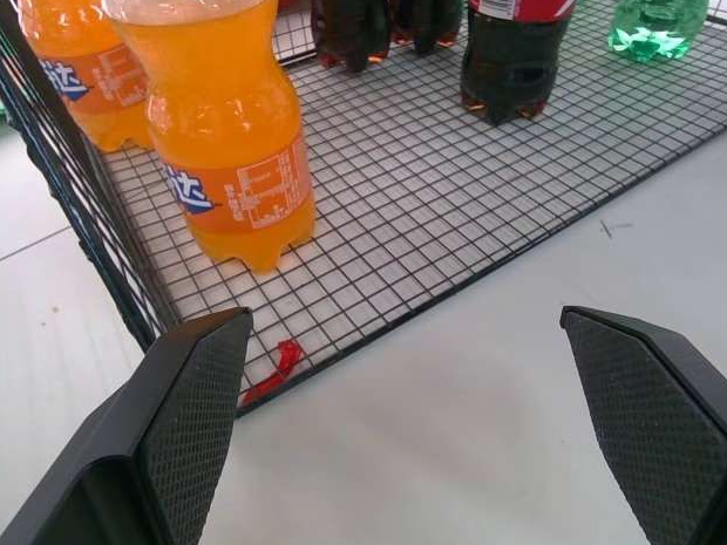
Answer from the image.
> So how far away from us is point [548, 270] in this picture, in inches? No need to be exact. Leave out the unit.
9
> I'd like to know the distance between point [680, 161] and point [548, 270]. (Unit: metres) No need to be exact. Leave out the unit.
0.13
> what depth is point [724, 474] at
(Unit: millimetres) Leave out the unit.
60
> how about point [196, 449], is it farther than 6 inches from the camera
No.
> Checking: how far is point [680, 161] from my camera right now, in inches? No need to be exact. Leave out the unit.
11
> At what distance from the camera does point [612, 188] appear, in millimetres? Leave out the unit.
260
